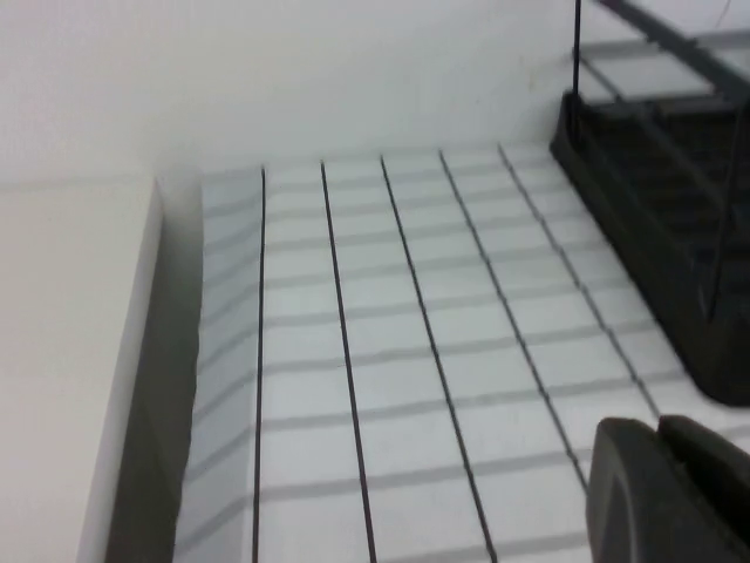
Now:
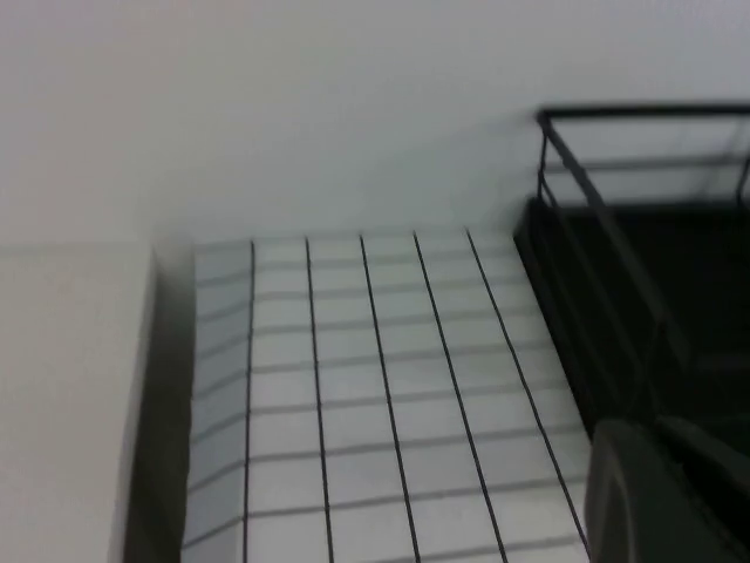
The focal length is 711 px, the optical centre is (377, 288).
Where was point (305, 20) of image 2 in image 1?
out of view
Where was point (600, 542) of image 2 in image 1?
on the gripper
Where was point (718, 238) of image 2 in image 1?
out of view
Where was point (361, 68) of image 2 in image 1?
out of view
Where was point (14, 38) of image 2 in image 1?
out of view
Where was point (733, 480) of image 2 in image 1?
on the gripper
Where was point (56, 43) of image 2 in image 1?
out of view
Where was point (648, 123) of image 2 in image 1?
out of view
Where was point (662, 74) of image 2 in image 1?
out of view
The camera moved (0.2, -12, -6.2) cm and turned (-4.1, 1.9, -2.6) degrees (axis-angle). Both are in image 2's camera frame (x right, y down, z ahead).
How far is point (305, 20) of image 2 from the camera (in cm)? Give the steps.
Same point in image 1: out of view, so can't triangulate
Depth by eye ≈ 50.9 cm
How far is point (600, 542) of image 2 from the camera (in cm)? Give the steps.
Same point in image 1: it moves with the camera, so can't triangulate
Depth by eye ≈ 10.9 cm
